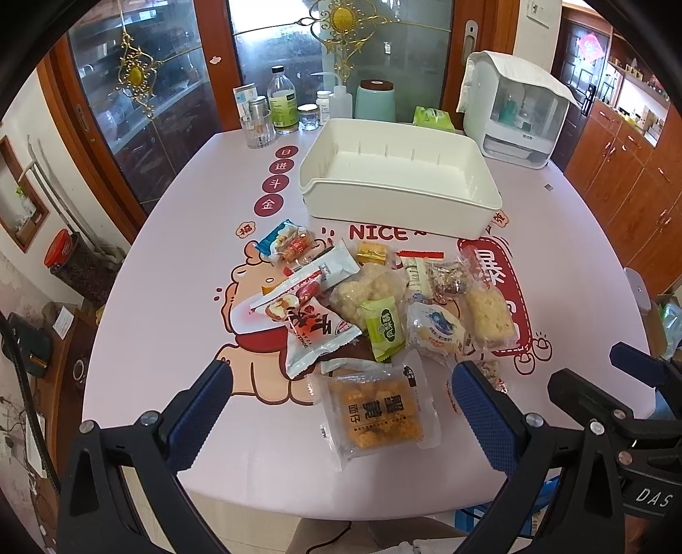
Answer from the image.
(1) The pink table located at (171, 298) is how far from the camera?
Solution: It's roughly 13.9 inches from the lens.
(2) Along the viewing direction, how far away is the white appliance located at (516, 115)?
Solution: The depth is 16.9 inches.
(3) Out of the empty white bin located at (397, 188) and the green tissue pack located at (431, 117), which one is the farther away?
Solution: The farther one is the green tissue pack.
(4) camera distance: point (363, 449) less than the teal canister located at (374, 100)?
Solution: Yep
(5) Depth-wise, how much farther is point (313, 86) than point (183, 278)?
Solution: 8.2 inches, approximately.
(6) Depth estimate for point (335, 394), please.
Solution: I'd say 9.7 inches.
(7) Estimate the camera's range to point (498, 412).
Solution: The camera is 2.7 inches from point (498, 412).
